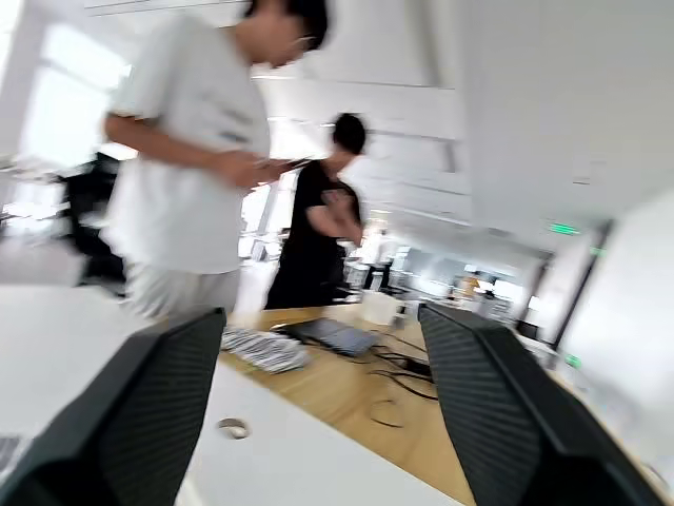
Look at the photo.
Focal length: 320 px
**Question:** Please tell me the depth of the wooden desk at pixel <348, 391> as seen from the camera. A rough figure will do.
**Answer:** Around 65 cm

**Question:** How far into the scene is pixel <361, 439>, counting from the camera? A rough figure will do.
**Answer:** Around 51 cm

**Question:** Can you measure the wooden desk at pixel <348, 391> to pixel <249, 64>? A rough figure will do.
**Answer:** Around 87 cm

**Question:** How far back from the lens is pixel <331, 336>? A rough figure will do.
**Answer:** Around 96 cm

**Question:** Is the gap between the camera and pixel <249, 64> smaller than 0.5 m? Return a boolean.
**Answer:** False

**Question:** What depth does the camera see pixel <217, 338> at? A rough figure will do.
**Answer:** Around 10 cm

